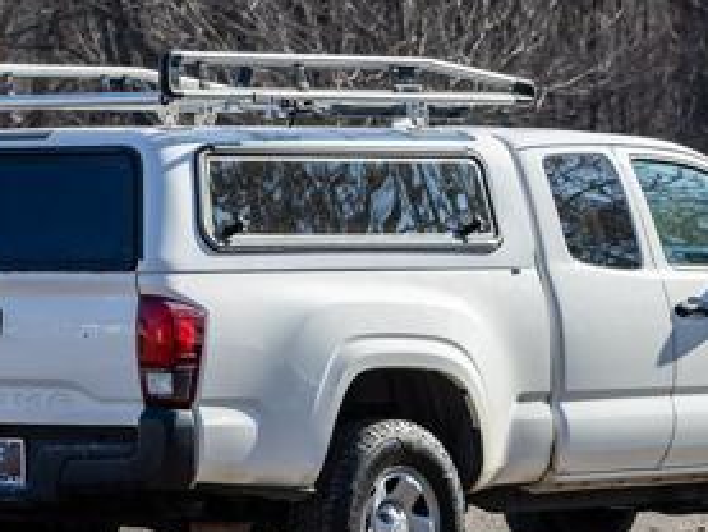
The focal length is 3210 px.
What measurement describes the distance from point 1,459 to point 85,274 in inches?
29.5

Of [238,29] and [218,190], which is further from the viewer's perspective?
[238,29]

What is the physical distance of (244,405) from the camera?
1143 cm

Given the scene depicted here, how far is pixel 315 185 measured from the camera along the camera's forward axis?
12115 millimetres

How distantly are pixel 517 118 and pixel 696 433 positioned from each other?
2517cm

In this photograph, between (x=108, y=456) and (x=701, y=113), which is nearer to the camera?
(x=108, y=456)

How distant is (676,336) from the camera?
1313 centimetres

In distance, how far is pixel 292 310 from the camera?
38.2 ft

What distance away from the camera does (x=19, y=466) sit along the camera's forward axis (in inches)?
455

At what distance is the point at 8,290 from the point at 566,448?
7.83ft

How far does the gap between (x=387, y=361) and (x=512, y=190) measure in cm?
117

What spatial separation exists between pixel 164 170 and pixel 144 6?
26.8 m

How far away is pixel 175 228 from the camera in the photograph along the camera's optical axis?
37.6 feet

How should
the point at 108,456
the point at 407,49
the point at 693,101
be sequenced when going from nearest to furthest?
the point at 108,456 < the point at 407,49 < the point at 693,101

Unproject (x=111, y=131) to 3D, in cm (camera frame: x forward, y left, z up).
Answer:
(1179, 89, 49)

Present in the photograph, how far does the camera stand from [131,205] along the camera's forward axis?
11.6 m

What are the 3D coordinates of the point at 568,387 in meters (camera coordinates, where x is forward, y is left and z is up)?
(12.71, -0.85, -0.48)

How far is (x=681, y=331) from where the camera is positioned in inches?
518

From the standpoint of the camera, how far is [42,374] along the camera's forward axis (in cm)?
1153

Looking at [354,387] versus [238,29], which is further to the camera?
[238,29]

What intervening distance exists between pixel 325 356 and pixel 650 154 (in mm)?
2371

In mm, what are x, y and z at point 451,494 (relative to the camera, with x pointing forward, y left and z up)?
(12069, -365, -860)

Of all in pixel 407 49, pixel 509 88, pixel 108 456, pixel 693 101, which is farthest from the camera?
pixel 693 101
